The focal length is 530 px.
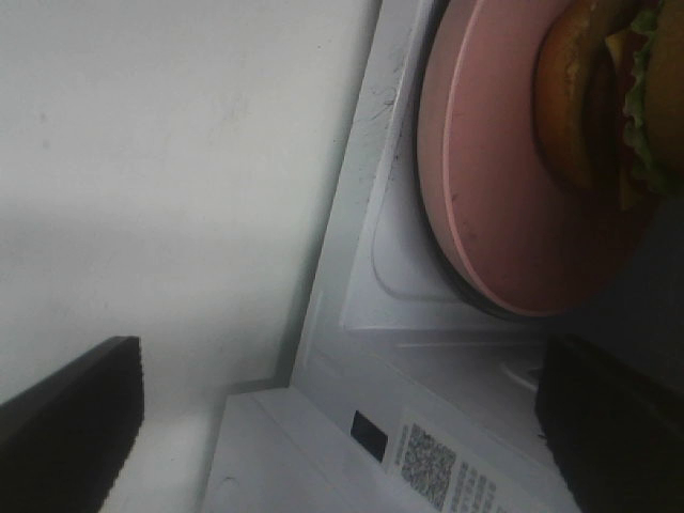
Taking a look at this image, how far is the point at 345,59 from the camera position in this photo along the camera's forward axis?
25.6cm

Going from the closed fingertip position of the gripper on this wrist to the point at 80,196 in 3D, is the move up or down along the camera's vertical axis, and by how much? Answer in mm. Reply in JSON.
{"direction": "up", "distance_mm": 45}

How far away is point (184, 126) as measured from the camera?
0.700ft

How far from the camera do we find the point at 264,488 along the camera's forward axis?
0.202 m

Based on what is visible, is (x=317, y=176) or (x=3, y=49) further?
(x=317, y=176)

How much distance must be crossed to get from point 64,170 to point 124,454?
0.384 feet

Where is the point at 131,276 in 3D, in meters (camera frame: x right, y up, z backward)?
(-0.083, -0.016, -0.212)

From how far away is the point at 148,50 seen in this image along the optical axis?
0.657 feet

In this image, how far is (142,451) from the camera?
23.0 cm

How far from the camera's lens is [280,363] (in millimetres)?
266

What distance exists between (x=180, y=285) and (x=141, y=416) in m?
0.110

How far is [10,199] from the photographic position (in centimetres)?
18.0

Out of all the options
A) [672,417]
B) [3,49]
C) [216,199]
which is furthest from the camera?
[216,199]

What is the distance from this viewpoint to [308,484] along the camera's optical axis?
0.614 ft

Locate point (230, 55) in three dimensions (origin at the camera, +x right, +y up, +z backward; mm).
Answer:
(-46, 74, -220)

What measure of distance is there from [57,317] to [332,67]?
15.8 centimetres

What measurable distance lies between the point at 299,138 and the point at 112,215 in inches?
3.50

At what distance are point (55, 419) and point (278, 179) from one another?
16.9 centimetres

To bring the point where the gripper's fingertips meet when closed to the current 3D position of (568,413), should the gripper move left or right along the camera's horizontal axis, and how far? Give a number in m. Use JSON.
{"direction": "right", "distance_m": 0.046}

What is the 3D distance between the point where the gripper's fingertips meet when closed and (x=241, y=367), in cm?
14.3

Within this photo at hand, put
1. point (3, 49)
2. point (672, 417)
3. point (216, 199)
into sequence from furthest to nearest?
point (216, 199) → point (3, 49) → point (672, 417)

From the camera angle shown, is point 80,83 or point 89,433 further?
point 80,83

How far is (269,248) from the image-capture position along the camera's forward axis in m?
0.249

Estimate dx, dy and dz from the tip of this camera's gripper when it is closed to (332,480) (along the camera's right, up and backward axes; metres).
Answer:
(-0.003, -0.051, -0.060)

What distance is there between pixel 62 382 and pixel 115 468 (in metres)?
0.025

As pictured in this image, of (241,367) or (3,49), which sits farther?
(241,367)

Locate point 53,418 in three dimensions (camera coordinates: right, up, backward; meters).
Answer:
(-0.045, -0.029, -0.085)
